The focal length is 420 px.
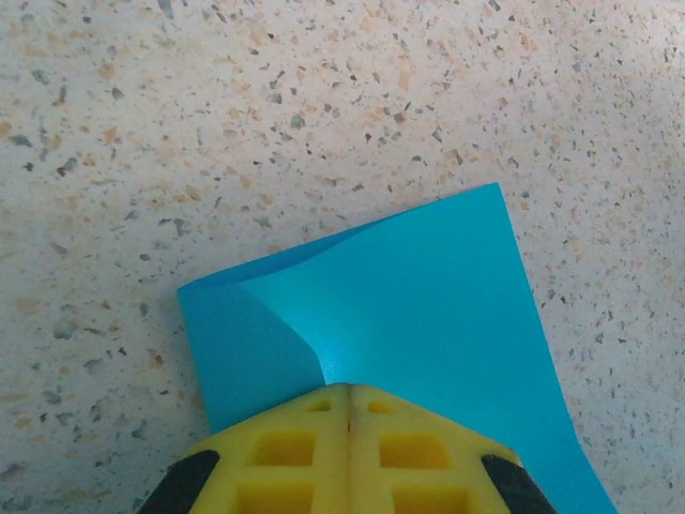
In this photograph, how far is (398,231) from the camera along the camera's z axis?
0.11m

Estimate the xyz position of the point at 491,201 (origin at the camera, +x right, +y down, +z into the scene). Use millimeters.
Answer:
(44, -16, 123)

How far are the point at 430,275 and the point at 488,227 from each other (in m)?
0.02

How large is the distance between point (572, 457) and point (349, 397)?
0.09 meters

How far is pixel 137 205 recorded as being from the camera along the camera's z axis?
0.08m

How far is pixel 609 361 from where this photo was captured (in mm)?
138

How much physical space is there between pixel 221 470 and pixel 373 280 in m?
0.06

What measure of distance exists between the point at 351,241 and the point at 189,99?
49 millimetres

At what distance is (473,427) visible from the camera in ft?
0.39

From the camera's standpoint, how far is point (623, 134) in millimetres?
155

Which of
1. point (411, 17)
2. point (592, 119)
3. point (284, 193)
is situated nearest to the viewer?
point (284, 193)

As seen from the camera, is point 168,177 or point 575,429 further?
point 575,429

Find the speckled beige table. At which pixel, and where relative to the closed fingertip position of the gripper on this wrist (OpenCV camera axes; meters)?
(213, 107), offset (-0.029, -0.067, -0.003)

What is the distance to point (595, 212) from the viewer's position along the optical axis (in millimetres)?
143

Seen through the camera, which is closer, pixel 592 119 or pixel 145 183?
pixel 145 183

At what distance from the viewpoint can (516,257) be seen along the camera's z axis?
12.8 cm

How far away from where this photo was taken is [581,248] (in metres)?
0.14

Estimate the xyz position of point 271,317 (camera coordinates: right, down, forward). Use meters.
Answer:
(-0.016, 0.014, 0.096)
